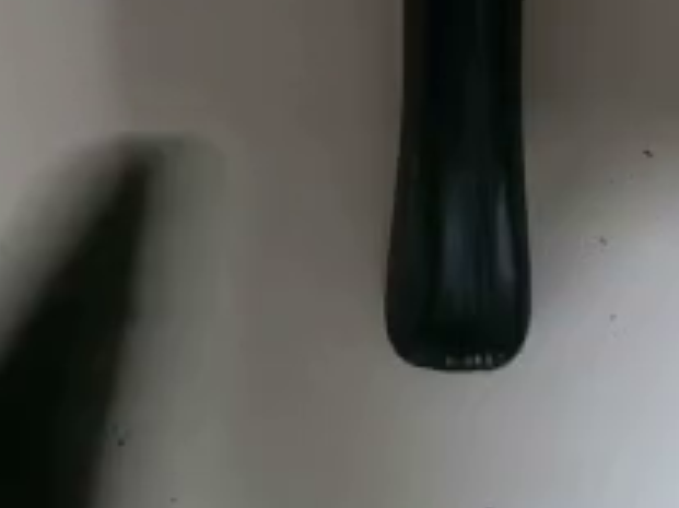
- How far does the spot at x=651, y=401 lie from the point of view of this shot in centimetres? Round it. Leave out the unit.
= 18
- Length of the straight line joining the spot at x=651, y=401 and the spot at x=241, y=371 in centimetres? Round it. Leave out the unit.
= 7
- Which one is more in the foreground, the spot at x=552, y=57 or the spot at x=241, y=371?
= spot at x=552, y=57
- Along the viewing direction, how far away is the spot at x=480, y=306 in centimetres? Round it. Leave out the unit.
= 16
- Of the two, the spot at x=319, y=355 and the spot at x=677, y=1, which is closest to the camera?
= spot at x=677, y=1
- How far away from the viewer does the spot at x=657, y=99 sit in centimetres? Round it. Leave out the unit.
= 17
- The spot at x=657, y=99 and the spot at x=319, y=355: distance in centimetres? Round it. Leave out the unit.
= 7
